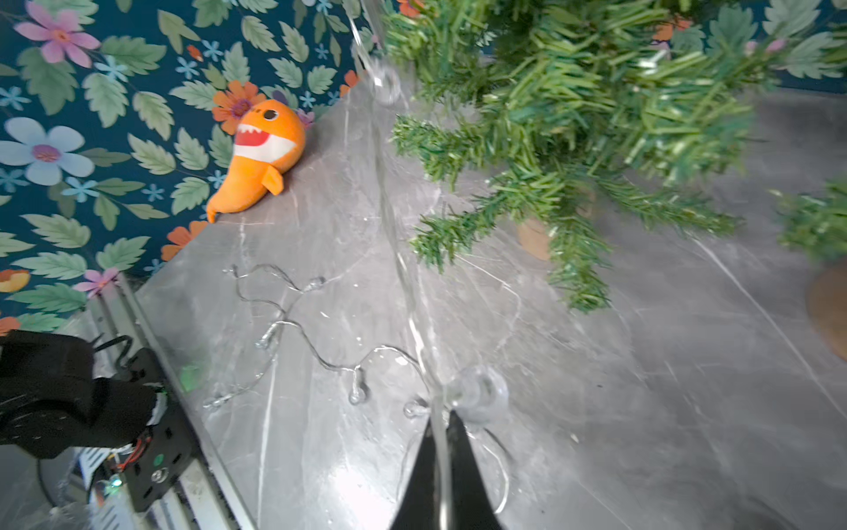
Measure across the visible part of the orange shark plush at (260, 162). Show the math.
True size ~ 18.8 cm
Edges: (242, 210), (283, 104)
Size in the image = sqrt((283 - 242)**2 + (210 - 104)**2) = 114 px
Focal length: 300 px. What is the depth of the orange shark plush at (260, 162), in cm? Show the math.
Distance = focal length * true size / size in the image = 300 * 18.8 / 114 = 49.5 cm
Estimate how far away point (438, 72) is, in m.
0.163
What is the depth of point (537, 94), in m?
0.134
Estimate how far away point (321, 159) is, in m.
0.568
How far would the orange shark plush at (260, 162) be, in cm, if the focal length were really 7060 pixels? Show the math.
Distance = focal length * true size / size in the image = 7060 * 18.8 / 114 = 1164.3 cm
